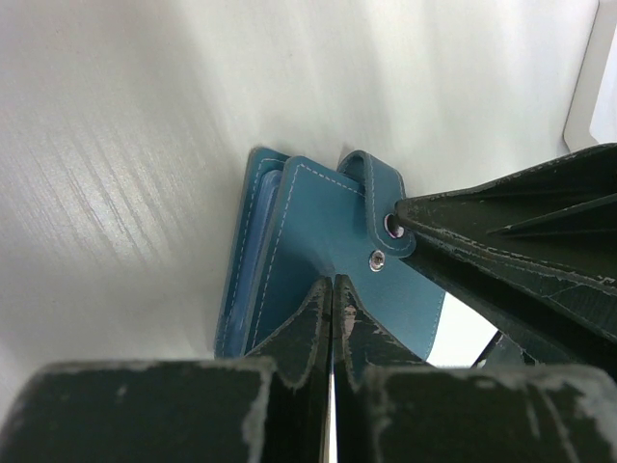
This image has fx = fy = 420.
Point (14, 316) lies at roughly 10.6 centimeters from the camera.
Of point (173, 325) and point (374, 190), the more remote from the camera is point (374, 190).
The depth of point (67, 106) is 10.9 centimeters.
Measured point to point, point (374, 190) and point (240, 202) are 4.8 centimeters apart.
The straight-line distance between point (14, 316) and point (249, 37) is 10.5 centimeters.
Point (249, 37) sits 13.9 centimeters from the camera.
From where the picture was taken, point (295, 122) is about 15.5 centimeters away.
In camera coordinates, point (240, 202) has a depth of 14.3 centimeters.
